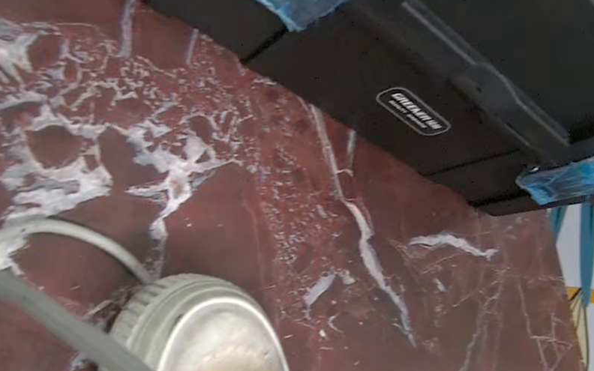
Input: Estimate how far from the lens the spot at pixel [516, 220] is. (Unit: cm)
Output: 53.2 centimeters
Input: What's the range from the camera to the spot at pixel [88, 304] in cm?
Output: 22.8 centimeters
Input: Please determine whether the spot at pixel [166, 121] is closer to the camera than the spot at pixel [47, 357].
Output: no
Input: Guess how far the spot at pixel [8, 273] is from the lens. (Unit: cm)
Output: 20.1 centimeters
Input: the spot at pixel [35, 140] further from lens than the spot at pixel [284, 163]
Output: no
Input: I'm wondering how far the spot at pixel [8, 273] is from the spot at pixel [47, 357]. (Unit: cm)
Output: 4.0 centimeters
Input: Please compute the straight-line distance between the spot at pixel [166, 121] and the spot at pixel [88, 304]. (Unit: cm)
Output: 10.6 centimeters
